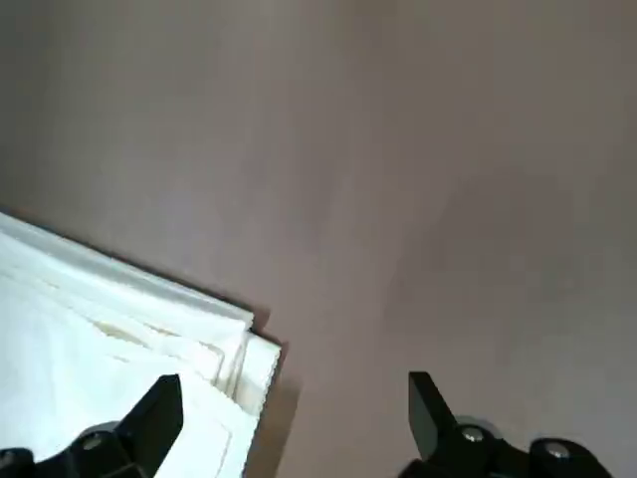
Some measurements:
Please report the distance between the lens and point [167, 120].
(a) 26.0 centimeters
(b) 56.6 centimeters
a
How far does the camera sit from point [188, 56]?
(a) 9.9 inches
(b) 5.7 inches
a
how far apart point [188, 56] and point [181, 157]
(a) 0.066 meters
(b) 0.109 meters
a
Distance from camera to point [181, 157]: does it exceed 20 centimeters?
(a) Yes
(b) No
a
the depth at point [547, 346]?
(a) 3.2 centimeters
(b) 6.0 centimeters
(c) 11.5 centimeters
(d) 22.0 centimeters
d
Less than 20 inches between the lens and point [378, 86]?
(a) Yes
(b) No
a
